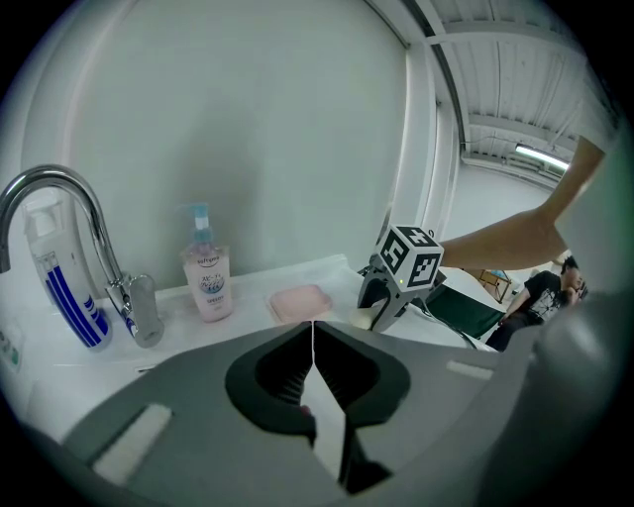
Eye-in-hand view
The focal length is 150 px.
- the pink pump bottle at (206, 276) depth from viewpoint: 7in
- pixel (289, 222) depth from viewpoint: 21in
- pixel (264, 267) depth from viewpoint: 21in
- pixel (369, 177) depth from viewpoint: 30in
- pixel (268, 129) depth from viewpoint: 14in
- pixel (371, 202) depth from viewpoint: 34in
